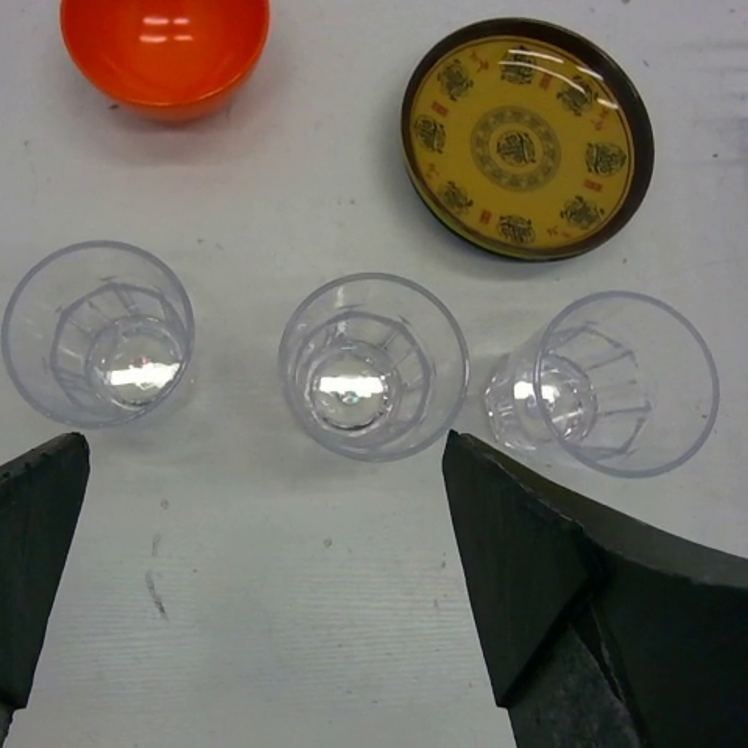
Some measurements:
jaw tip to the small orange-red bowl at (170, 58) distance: 12 in
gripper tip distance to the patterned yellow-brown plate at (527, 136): 12 in
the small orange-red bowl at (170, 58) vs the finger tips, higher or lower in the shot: higher
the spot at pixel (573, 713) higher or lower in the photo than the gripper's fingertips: lower
